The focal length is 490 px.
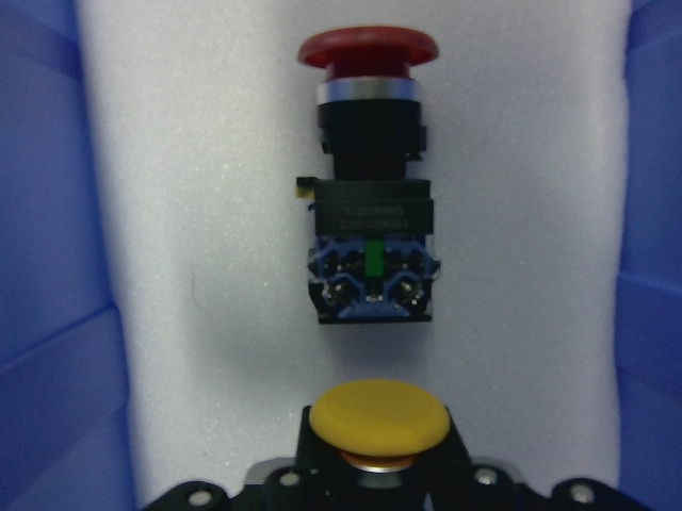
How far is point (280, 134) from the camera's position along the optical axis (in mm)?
160

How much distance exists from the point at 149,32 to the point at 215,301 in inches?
3.45

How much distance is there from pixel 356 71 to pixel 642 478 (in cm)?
16.0

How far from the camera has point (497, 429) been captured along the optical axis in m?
0.139

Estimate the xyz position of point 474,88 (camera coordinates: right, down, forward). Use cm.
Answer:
(4.2, -5.5, 16.0)

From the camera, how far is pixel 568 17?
0.157 metres

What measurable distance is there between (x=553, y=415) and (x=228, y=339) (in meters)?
0.117

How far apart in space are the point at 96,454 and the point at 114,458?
1.2cm

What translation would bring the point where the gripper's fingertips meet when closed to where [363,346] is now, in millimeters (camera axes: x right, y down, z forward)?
(-6, -27, 9)

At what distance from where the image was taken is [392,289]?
138 millimetres

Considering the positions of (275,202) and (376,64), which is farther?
(275,202)

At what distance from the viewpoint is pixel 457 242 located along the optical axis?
0.166 metres

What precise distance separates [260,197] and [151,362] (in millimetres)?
67

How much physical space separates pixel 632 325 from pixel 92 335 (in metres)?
0.170

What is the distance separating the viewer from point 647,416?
160mm

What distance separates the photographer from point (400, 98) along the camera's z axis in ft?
0.424

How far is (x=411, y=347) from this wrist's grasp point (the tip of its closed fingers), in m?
0.030

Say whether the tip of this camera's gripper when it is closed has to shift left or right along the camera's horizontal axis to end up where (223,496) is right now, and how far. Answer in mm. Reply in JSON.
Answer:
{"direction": "left", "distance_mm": 38}

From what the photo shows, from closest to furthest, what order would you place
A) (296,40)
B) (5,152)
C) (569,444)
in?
(5,152)
(296,40)
(569,444)

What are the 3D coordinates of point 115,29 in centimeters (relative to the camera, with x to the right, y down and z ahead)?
(-7.1, -7.1, 15.3)

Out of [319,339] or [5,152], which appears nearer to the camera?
[5,152]

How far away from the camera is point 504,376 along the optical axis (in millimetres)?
173

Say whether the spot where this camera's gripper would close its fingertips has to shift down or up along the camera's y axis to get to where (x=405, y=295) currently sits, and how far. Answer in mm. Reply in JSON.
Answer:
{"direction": "up", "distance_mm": 47}

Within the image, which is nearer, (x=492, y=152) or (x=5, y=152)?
(x=5, y=152)

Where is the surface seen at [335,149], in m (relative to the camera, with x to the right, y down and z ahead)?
(-0.002, -0.030, 0.135)

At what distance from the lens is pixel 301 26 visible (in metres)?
0.156

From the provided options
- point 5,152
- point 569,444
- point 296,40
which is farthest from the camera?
point 569,444
